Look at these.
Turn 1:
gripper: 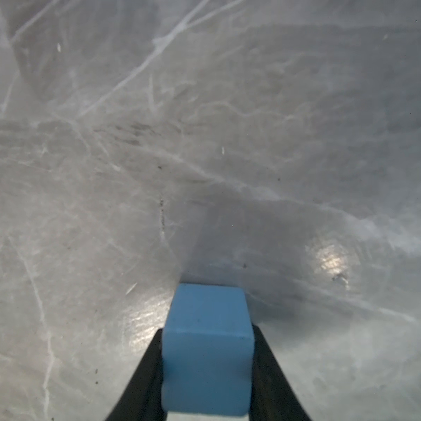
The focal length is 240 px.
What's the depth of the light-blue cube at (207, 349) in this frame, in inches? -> 3.0
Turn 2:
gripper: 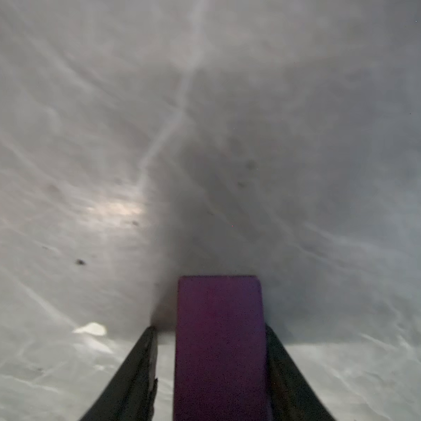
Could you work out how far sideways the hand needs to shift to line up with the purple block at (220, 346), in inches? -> 0.2 right
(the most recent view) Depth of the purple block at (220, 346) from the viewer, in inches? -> 3.0
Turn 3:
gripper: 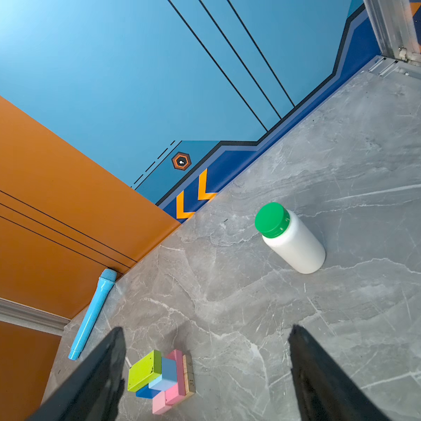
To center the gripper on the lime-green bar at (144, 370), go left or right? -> left
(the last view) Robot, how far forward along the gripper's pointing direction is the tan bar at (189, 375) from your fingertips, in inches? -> 6.0
